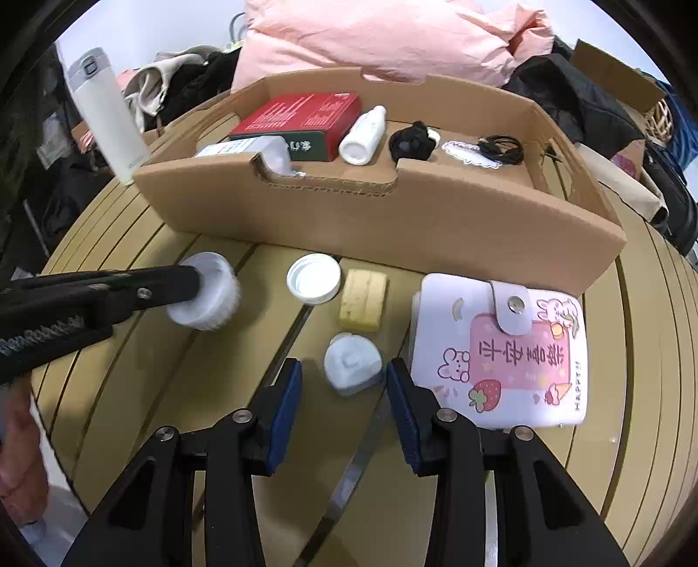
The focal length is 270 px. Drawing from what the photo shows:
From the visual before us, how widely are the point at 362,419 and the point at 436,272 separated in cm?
8.6

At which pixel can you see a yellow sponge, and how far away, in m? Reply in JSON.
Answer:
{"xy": [363, 299], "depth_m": 0.134}

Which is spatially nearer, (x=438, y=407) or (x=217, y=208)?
(x=438, y=407)

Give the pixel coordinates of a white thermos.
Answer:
[107, 114]

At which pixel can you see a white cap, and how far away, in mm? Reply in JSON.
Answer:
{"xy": [313, 278], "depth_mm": 144}

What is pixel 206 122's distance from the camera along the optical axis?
188mm

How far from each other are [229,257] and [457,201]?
14.4 cm

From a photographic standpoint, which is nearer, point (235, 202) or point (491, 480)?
point (491, 480)

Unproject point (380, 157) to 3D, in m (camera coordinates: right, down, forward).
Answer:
(0.031, -0.121, 0.210)

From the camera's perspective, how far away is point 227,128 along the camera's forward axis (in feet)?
0.984

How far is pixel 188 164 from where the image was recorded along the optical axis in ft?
0.399

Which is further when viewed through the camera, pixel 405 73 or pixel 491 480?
pixel 405 73

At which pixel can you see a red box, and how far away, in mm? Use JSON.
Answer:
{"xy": [305, 116], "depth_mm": 199}

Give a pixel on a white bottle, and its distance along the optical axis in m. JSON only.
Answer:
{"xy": [364, 135], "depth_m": 0.190}

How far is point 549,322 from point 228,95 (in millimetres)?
665

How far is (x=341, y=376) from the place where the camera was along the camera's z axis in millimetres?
116

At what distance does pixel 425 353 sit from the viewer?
0.112m

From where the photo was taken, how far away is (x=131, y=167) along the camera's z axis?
248mm

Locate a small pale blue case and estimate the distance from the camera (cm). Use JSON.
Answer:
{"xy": [352, 362], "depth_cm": 11.8}

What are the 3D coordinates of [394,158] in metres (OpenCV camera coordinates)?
(0.040, -0.112, 0.195)

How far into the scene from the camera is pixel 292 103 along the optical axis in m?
0.222

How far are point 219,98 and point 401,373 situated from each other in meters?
0.628

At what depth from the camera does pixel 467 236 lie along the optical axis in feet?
0.368
